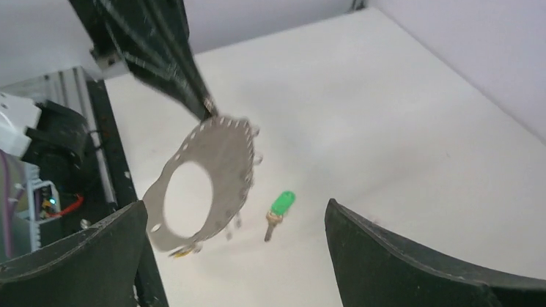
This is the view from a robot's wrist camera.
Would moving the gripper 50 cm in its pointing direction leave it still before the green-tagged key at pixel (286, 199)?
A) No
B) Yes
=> A
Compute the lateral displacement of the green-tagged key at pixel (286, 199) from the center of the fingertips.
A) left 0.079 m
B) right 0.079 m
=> B
